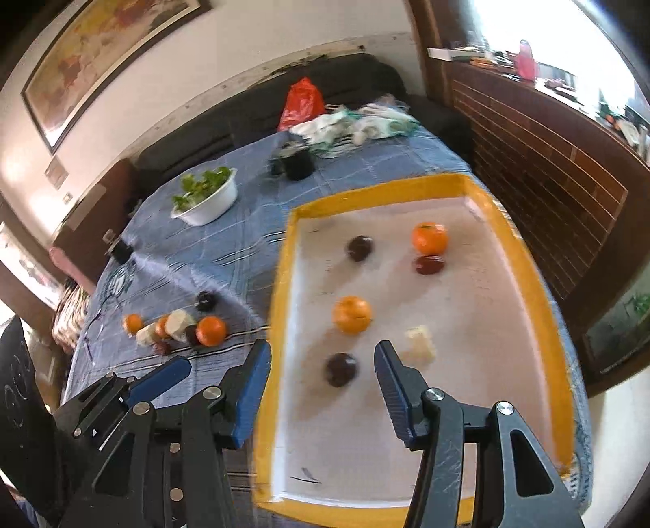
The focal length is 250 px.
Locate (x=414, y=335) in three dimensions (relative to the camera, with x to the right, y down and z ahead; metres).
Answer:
(0.072, 0.043, 0.180)

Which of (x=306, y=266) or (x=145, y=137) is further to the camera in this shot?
(x=145, y=137)

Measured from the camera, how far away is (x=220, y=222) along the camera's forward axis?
16.70 inches

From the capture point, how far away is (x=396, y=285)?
0.787 feet

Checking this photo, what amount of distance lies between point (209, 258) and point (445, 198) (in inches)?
14.03

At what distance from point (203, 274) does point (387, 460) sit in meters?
0.314

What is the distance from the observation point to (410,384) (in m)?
0.081

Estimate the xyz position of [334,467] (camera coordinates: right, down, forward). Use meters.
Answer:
(0.011, 0.153, 0.161)

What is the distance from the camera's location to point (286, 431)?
0.191 metres

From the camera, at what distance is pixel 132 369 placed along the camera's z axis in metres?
0.295

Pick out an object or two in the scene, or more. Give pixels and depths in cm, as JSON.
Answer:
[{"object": "round orange mandarin", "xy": [352, 314], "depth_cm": 20.7}, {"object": "small reddish fruit", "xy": [427, 265], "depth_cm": 22.6}, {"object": "dark plum", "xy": [341, 368], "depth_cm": 19.1}, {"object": "pale cut chunk", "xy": [421, 343], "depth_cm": 17.5}]

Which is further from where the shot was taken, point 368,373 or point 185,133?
point 185,133

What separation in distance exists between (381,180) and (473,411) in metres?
0.343

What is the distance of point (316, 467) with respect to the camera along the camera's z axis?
0.542ft

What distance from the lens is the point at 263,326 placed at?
0.271 m

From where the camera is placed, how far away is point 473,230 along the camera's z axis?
0.792 ft

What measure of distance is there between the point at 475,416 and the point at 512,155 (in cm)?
101.4

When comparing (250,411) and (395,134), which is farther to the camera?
(395,134)
